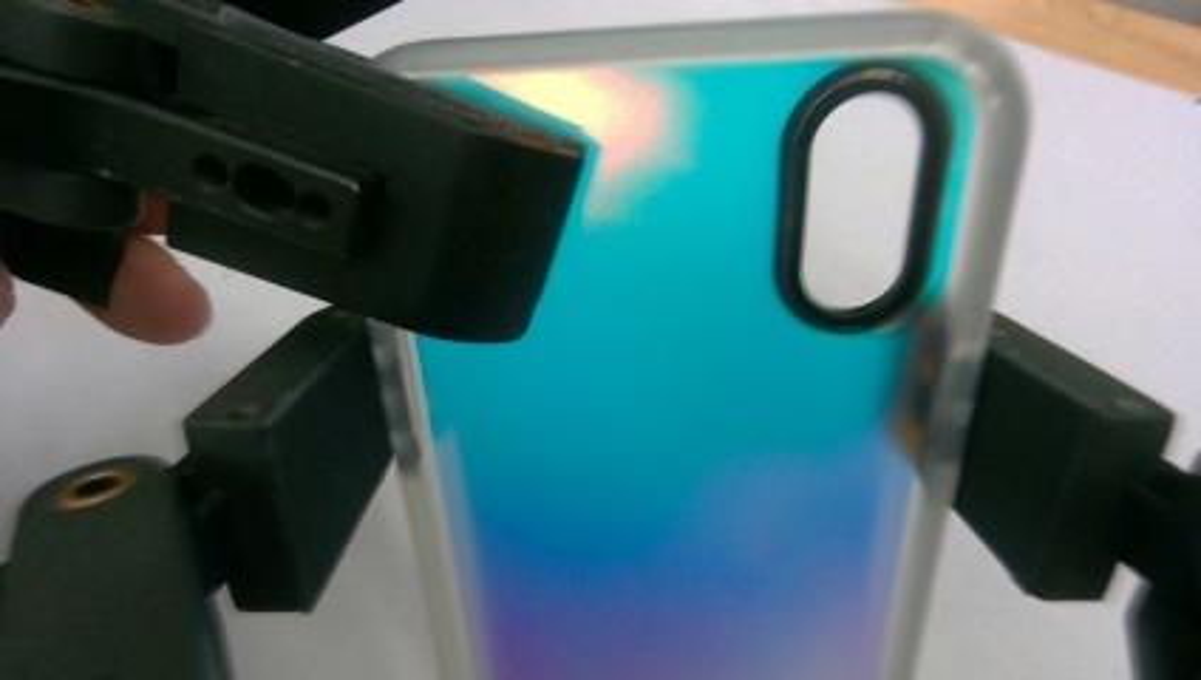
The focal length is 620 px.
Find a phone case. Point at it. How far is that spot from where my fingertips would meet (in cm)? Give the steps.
Where the fingertips would meet: pixel (647, 387), depth ≈ 11.2 cm
Phone case: pixel (681, 471), depth ≈ 9.1 cm
Forward = object depth − fingertip depth = 9.1 − 11.2 = -2.1 cm
Right of the fingertips ≈ 0.3 cm
Down from the fingertips ≈ 1.1 cm
Straight-line distance = √(forward² + right² + down²) = √((-2.1)² + 0.3² + 1.1²) = 2.4 cm
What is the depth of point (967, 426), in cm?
8.6
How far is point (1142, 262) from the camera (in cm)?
22.5
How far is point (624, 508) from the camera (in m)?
0.093
